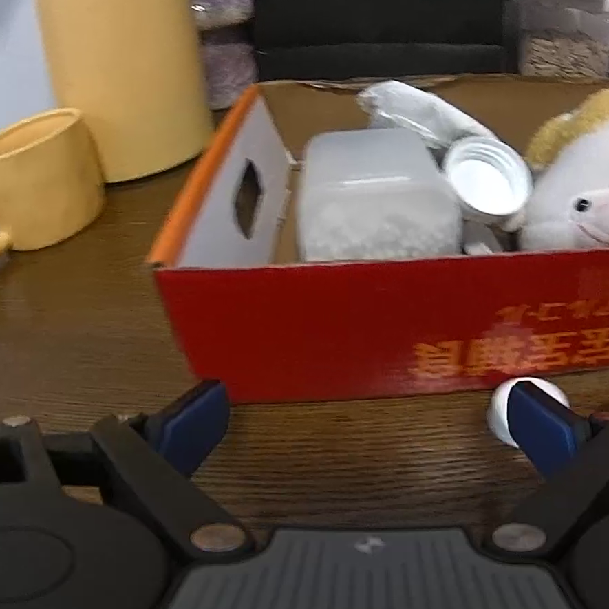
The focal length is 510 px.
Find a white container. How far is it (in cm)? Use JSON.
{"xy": [375, 197], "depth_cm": 20.5}
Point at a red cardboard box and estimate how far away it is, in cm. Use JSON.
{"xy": [260, 321], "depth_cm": 17.2}
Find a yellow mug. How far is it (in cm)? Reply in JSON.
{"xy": [38, 172], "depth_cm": 29.0}
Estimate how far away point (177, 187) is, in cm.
37.8
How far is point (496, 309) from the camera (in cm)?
17.2
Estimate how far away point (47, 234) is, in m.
0.31
